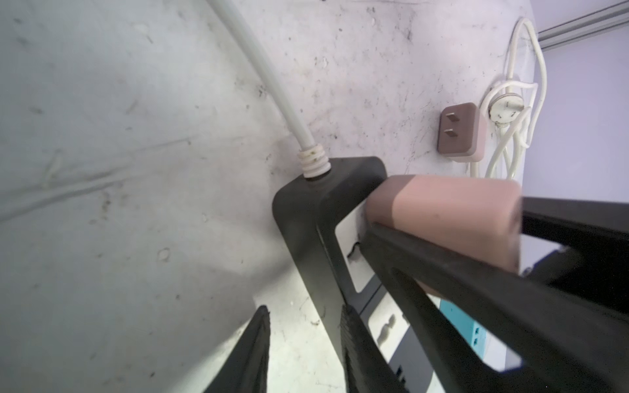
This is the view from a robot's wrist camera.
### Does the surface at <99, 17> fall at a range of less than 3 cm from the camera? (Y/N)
N

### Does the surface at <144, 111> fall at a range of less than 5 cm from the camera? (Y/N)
N

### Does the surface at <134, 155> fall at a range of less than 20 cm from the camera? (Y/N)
Y

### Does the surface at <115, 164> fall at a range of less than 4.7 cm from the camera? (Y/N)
N

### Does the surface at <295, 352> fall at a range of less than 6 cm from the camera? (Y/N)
N

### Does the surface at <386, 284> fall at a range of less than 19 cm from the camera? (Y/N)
Y

